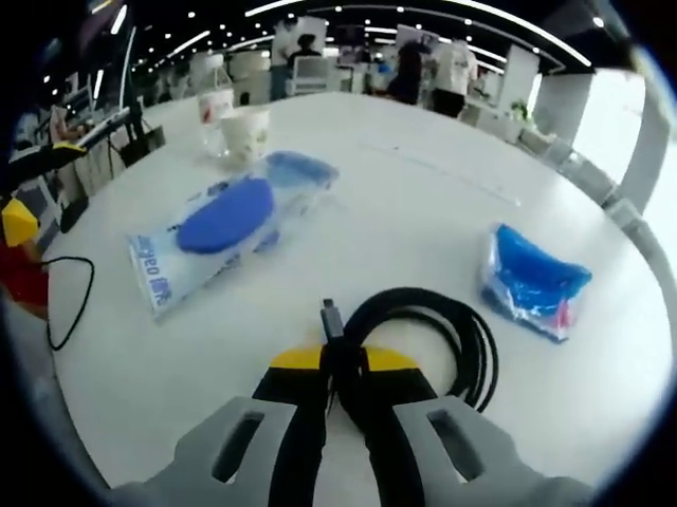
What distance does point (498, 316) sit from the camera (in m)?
0.149

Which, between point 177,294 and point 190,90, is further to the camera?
point 190,90

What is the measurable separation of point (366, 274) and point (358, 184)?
132 mm

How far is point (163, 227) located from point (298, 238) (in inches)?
6.46

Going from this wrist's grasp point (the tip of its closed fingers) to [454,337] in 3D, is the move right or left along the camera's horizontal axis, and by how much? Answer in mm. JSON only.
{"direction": "right", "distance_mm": 67}

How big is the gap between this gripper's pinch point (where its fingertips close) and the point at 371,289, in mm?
44

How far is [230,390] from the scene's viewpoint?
103 millimetres

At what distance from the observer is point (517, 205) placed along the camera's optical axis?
28.0cm

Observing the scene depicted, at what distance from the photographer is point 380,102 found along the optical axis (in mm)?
704

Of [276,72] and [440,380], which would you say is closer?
[440,380]

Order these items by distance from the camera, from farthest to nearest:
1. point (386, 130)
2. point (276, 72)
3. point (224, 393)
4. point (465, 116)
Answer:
point (276, 72) → point (465, 116) → point (386, 130) → point (224, 393)

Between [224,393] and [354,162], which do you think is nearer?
[224,393]

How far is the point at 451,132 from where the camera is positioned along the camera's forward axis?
52.1 cm

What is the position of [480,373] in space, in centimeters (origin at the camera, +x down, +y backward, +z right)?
(8.2, -11.0, 9.0)

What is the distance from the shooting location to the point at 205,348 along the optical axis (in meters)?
0.119

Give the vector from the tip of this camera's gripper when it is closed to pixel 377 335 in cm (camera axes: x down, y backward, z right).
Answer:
(0.1, -1.1, 1.1)

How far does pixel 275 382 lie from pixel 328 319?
52 mm

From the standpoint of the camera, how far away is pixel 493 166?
38.7 cm

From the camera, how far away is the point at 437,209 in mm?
241

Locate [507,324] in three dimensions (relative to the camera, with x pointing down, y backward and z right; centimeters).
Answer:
(6.3, -14.2, 13.6)

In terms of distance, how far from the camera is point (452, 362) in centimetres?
12.4

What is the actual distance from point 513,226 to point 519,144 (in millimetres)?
3052

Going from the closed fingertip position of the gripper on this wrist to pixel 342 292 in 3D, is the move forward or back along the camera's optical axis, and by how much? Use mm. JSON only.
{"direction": "forward", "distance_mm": 33}

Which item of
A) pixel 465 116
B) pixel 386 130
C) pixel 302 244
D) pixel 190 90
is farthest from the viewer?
pixel 190 90

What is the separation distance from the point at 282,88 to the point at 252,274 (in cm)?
342.1

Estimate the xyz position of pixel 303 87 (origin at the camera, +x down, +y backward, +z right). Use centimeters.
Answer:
(-198.6, -219.6, -49.2)

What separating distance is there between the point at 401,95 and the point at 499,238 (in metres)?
2.130
